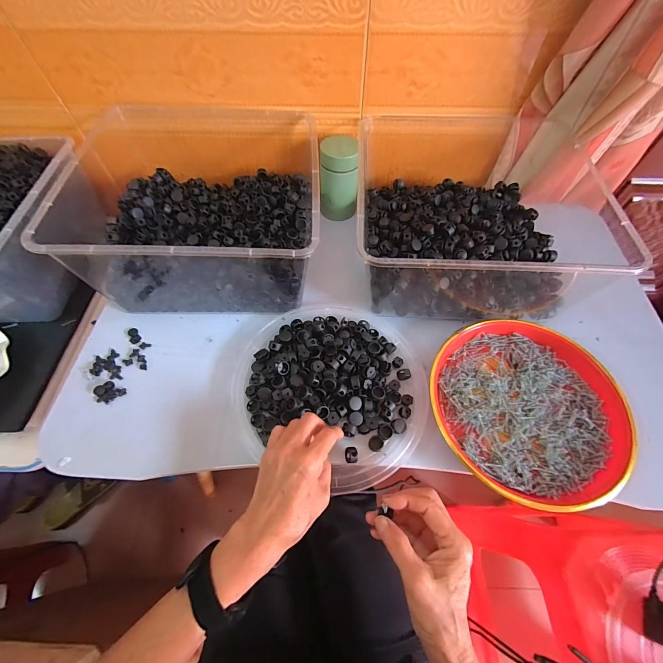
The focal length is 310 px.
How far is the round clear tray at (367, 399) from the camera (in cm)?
38.6
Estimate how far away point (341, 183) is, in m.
0.489
